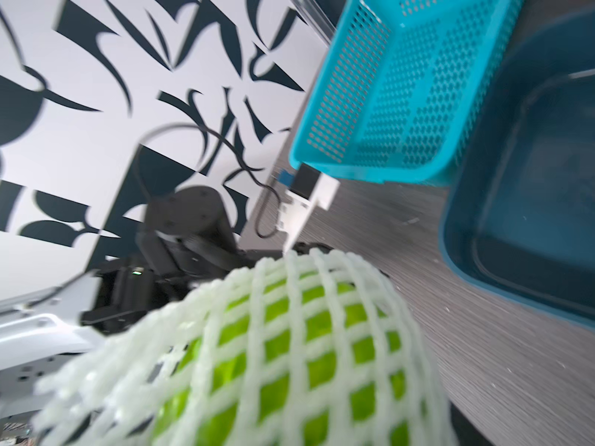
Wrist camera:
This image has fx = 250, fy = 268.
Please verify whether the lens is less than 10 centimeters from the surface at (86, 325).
no
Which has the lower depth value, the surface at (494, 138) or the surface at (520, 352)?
the surface at (520, 352)
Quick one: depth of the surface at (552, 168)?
24.0 centimeters
